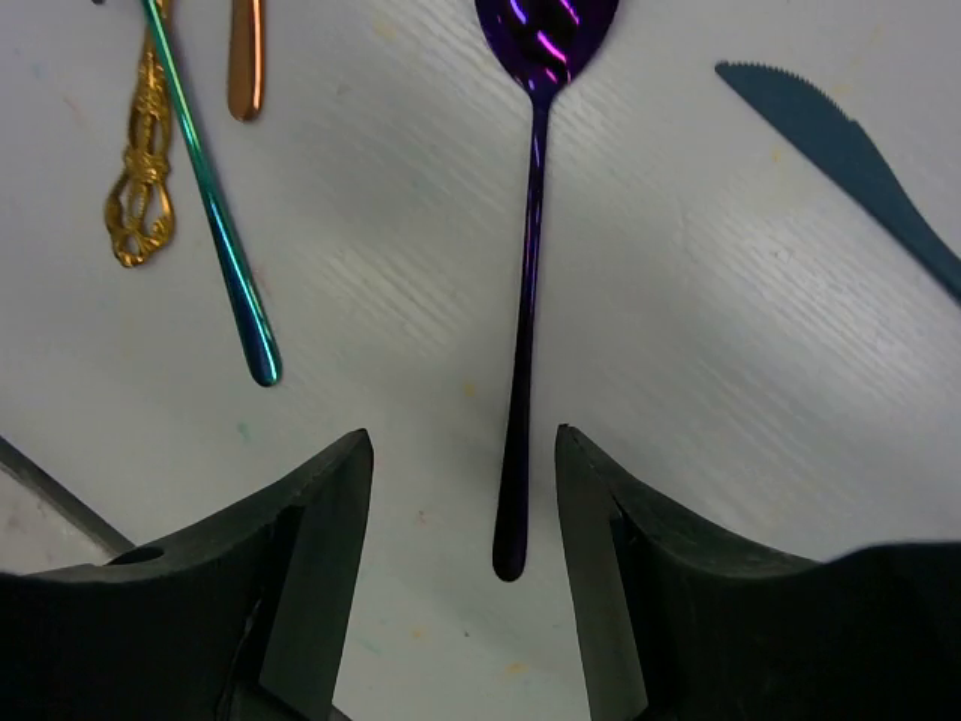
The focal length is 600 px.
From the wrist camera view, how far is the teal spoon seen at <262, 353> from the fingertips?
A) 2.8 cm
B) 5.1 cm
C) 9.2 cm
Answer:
C
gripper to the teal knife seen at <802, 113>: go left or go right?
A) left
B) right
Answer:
B
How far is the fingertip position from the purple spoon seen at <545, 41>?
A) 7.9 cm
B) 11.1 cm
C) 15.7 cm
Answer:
B
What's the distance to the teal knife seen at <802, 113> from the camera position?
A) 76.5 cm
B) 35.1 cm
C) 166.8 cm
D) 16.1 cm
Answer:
D
